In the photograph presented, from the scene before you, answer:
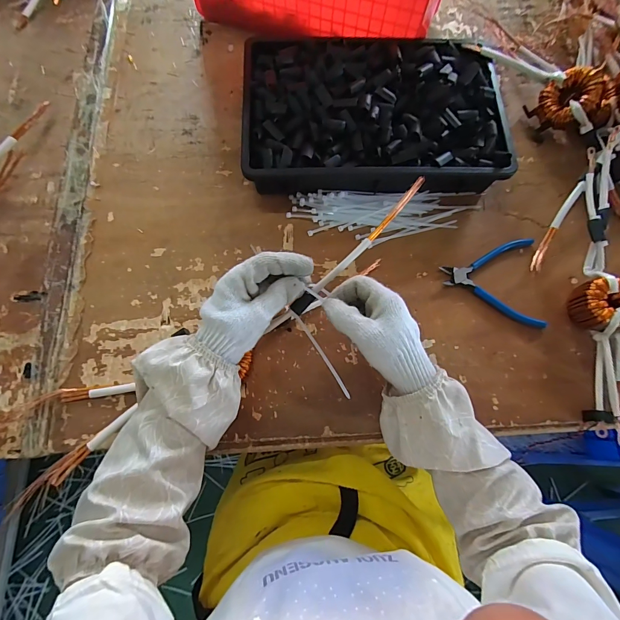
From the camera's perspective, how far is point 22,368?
418 millimetres

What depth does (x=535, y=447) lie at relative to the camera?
110.4cm

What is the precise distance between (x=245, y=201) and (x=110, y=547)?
422 millimetres

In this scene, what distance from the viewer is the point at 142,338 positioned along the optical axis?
0.439m

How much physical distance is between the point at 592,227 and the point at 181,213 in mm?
567

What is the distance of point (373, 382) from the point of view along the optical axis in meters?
0.433

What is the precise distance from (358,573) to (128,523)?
19.8cm

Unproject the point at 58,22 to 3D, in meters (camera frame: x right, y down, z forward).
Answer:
(-0.429, -0.491, 0.588)

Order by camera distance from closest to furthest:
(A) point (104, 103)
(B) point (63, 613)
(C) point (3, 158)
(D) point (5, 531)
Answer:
(B) point (63, 613) < (C) point (3, 158) < (A) point (104, 103) < (D) point (5, 531)

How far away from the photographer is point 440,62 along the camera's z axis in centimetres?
50.3

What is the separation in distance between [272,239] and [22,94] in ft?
1.541

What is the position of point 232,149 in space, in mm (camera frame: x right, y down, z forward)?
(-119, -247, 528)

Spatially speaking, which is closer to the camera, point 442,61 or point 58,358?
point 58,358

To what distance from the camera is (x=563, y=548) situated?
0.306m

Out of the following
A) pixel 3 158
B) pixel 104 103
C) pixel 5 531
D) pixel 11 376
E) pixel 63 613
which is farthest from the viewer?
pixel 5 531

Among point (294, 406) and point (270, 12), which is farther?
point (270, 12)

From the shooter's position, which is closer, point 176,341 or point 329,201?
point 176,341

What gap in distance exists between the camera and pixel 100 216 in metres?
0.485

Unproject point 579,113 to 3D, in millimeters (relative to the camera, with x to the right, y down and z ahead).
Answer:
(388, -283, 495)

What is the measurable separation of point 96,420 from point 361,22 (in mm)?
672

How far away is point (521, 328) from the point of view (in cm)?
45.8

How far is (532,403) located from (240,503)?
16.09 inches

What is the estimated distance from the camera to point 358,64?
0.497 m
